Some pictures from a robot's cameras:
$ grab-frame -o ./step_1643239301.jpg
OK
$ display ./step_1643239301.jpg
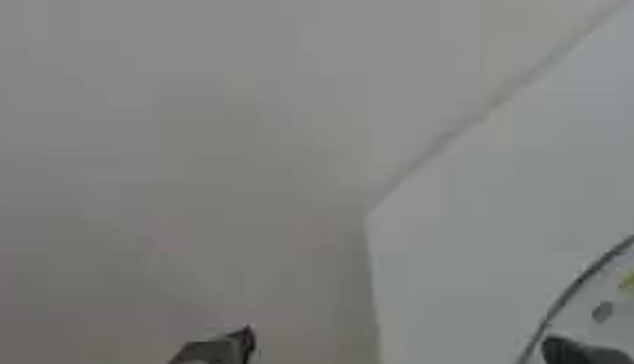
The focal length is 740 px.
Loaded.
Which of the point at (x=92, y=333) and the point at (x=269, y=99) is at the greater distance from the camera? point at (x=92, y=333)
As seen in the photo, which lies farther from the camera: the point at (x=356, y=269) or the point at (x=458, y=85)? point at (x=356, y=269)
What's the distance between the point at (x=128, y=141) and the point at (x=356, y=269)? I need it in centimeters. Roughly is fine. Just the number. 28
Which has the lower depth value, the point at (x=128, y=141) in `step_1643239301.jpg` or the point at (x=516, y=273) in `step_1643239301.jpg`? point at (x=516, y=273) in `step_1643239301.jpg`
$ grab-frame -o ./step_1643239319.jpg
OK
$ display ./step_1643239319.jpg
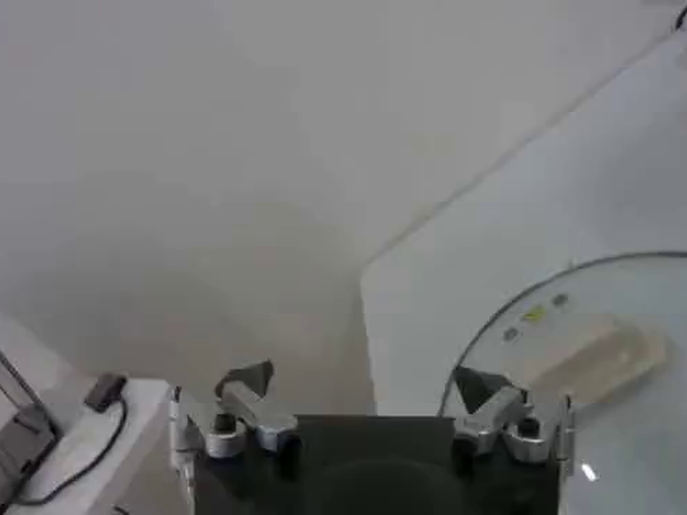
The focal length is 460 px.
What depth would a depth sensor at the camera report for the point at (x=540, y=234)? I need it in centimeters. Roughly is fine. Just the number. 52
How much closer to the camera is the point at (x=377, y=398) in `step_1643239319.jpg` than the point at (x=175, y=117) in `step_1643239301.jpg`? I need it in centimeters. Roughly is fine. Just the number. 20
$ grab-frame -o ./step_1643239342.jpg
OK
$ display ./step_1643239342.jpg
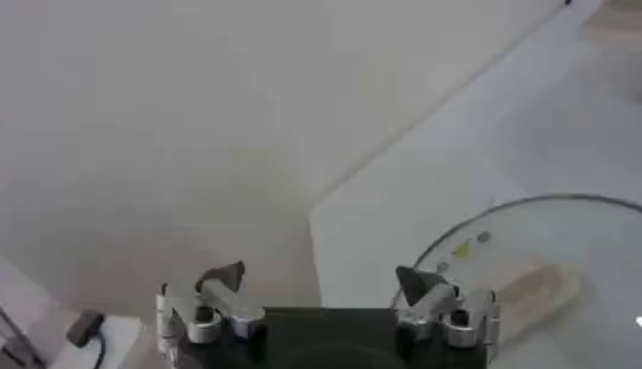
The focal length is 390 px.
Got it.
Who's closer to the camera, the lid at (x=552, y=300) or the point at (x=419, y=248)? lid at (x=552, y=300)
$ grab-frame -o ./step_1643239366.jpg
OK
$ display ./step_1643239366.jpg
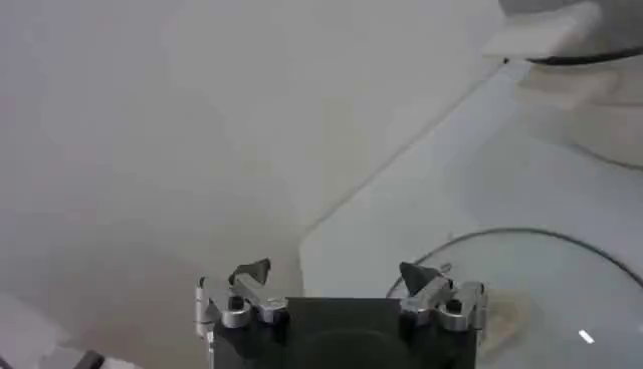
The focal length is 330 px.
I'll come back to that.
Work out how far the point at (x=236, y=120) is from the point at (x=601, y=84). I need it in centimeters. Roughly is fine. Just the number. 52
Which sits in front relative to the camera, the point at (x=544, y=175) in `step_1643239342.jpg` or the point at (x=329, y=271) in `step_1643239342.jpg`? point at (x=544, y=175) in `step_1643239342.jpg`
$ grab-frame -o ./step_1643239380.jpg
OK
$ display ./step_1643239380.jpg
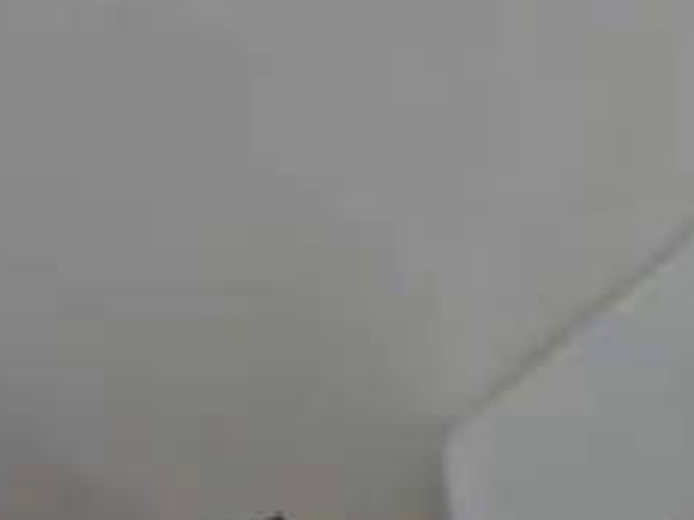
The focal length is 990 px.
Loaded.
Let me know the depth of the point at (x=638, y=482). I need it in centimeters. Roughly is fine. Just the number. 53
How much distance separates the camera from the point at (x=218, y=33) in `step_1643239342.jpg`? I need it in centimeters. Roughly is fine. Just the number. 59
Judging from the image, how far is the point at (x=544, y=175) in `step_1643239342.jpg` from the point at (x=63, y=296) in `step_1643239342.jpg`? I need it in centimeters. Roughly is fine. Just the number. 93
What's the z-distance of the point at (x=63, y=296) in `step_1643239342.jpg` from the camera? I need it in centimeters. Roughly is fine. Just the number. 82
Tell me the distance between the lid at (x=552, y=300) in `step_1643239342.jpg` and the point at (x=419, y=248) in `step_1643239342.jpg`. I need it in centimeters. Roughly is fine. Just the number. 19
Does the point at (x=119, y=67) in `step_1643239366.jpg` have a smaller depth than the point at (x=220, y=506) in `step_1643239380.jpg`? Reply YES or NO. YES
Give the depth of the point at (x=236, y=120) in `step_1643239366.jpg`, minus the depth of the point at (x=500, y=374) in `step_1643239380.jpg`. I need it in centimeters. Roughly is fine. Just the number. -10
